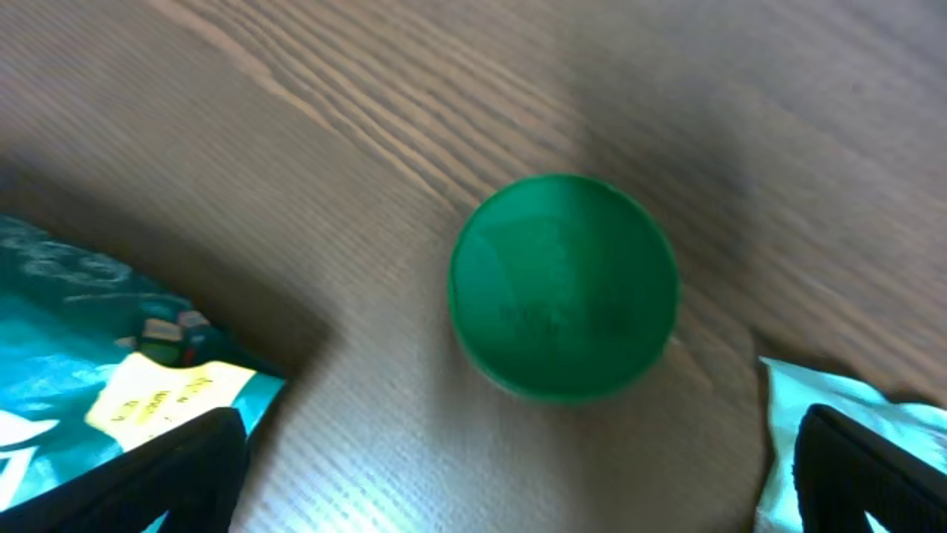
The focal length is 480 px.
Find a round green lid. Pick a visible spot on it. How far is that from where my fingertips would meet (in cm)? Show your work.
Where the fingertips would meet: pixel (472, 437), depth ≈ 9.5 cm
Round green lid: pixel (564, 271), depth ≈ 13.6 cm
Forward = object depth − fingertip depth = 13.6 − 9.5 = 4.1 cm
Right of the fingertips ≈ 2.5 cm
Down from the fingertips ≈ -3.3 cm
Straight-line distance = √(forward² + right² + down²) = √(4.1² + 2.5² + (-3.3)²) = 5.8 cm
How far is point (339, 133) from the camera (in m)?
0.24
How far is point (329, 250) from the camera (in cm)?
22.4
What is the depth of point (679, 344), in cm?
21.2
